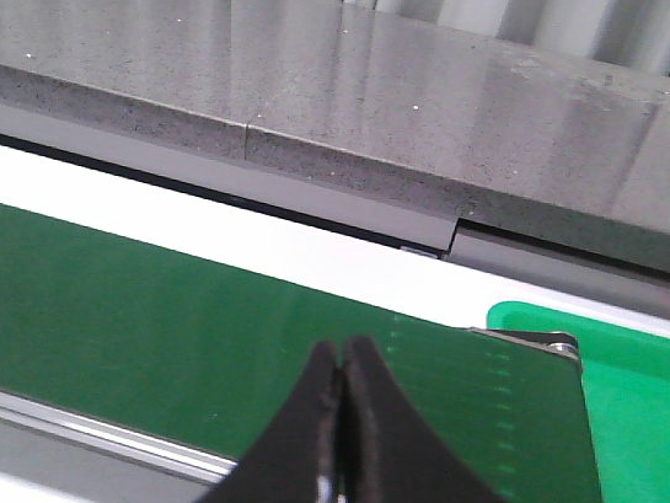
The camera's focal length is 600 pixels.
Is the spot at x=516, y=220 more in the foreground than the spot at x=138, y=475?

no

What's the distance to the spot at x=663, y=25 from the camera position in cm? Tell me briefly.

Roughly 99.8 cm.

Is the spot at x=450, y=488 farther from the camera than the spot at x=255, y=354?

no

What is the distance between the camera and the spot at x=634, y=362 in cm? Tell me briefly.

Somewhere near 51.5 cm.

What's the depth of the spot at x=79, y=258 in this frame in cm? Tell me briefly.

Looks like 41.9 cm.

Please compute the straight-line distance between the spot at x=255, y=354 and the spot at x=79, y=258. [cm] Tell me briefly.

14.6 cm or so.

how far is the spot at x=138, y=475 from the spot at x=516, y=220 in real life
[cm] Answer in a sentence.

That's roughly 39.1 cm.

